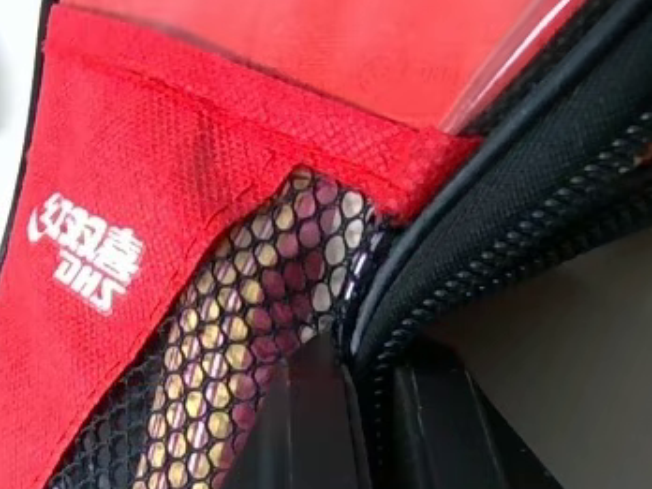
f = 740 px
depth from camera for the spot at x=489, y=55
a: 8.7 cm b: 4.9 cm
a
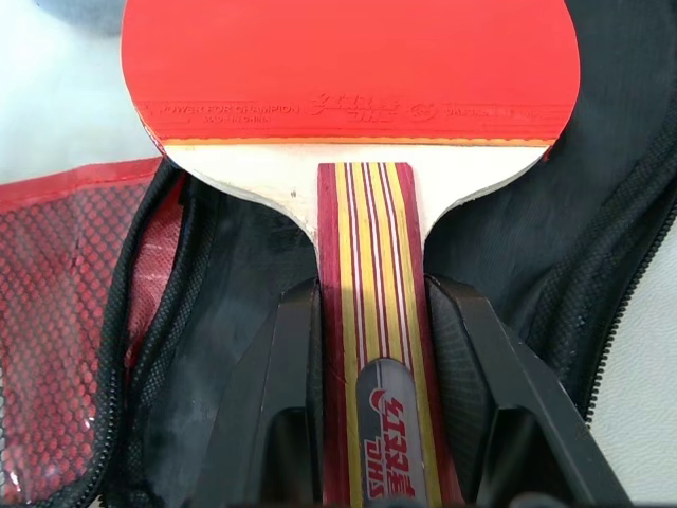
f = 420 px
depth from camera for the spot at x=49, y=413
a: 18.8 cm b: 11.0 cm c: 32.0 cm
b
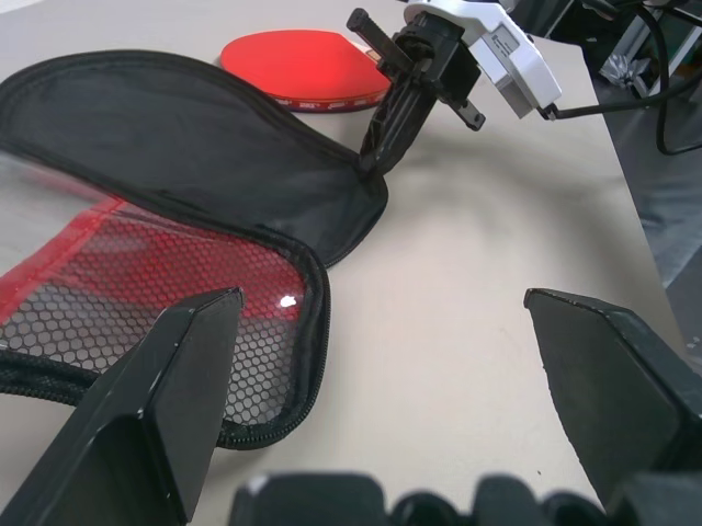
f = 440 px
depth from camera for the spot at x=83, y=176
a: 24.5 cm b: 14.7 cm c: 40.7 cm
a
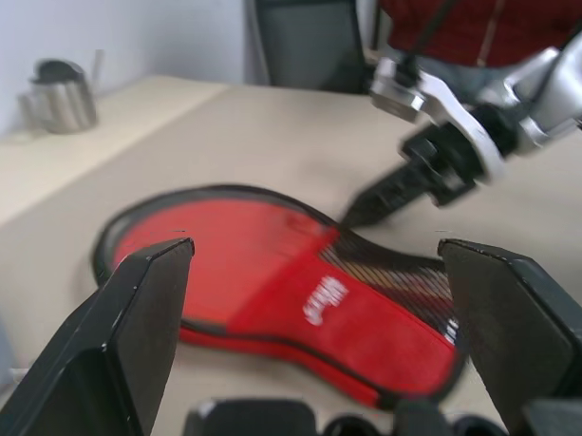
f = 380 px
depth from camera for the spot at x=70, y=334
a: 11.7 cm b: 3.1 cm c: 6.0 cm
c
